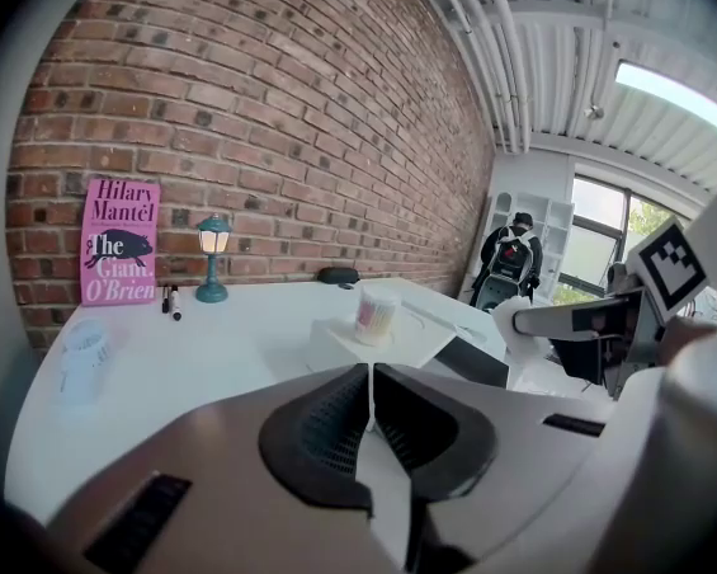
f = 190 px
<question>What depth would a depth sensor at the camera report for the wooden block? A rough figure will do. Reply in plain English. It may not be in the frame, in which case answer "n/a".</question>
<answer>n/a</answer>
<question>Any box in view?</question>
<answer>yep</answer>
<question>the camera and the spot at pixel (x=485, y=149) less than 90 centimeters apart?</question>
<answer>nope</answer>
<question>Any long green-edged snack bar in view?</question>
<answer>nope</answer>
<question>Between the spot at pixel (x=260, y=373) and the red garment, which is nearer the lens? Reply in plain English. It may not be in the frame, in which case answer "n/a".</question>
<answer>n/a</answer>
